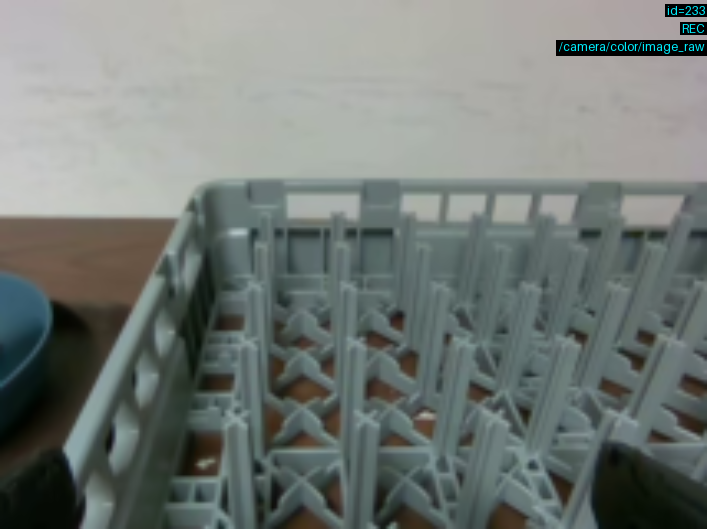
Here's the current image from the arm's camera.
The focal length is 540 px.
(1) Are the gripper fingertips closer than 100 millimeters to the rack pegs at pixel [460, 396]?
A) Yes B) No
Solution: B)
